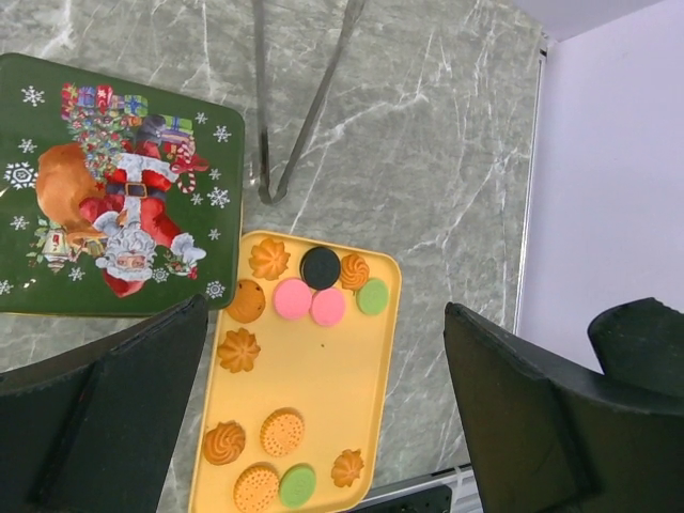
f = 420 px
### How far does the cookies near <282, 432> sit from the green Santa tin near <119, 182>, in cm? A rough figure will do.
30 cm.

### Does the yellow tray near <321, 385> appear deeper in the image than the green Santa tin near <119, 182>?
Yes.

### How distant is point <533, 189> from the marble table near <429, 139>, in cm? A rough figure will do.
25 cm.

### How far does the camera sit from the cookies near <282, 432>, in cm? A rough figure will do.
44 cm.

